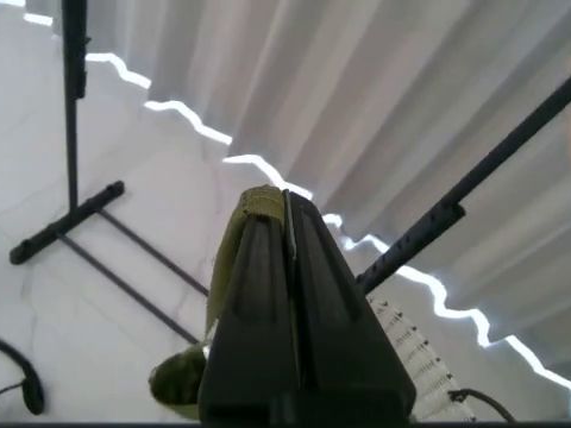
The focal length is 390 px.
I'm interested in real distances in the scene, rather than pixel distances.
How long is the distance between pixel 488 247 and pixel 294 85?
0.84 metres

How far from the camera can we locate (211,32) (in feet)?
4.49

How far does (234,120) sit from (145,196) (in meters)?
0.49

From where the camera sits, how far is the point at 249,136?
149.7 centimetres

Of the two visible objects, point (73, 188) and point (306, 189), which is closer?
point (73, 188)

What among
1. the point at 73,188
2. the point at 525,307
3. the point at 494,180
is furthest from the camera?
the point at 525,307

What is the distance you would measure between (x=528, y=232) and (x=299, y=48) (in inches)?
35.76

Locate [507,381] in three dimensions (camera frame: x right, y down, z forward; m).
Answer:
(0.774, 0.586, 1.418)

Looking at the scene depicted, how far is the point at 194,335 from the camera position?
3.424 ft

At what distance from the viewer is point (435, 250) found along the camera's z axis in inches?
56.04

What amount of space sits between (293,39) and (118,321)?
1.00m

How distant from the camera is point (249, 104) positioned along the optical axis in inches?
55.12

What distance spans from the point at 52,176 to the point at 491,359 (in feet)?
5.39

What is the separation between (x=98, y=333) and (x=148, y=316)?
0.13m

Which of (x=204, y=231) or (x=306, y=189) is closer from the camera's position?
(x=204, y=231)

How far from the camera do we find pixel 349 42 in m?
1.17

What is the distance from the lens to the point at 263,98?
4.546ft

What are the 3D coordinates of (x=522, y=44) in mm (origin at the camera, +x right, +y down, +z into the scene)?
(564, -405, 967)

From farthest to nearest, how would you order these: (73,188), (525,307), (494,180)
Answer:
(525,307)
(494,180)
(73,188)

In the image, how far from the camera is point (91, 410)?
0.84 metres

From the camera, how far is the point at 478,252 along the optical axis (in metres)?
1.36

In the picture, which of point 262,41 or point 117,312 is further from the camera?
point 262,41

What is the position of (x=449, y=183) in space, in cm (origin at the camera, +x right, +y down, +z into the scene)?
(50.7, -9.5, 125.2)
